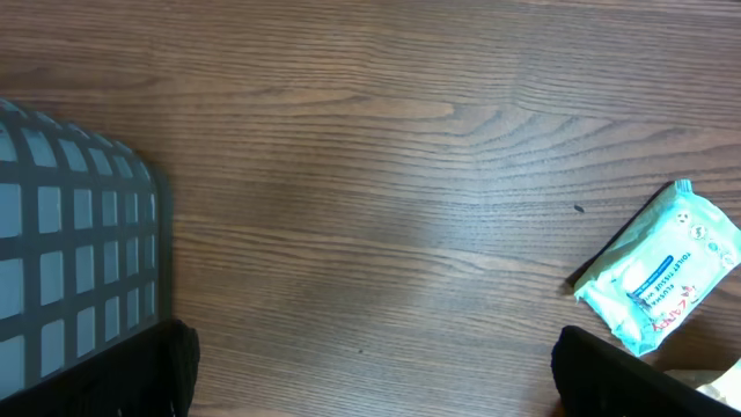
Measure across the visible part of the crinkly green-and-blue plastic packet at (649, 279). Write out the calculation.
Actual size: about 12.0 cm
Edges: (607, 323), (717, 209)
Size in pixels = sqrt((717 - 607)^2 + (323 - 209)^2) = 158 px
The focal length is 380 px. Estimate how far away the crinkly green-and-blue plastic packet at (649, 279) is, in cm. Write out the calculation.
Distance from the camera = focal length * actual size / size in pixels = 380 * 12.0 / 158 = 28.9 cm
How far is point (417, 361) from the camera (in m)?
0.322
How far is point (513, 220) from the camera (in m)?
0.314
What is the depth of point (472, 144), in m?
0.315
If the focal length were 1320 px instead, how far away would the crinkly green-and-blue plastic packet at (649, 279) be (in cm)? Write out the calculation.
Distance from the camera = focal length * actual size / size in pixels = 1320 * 12.0 / 158 = 100.3 cm
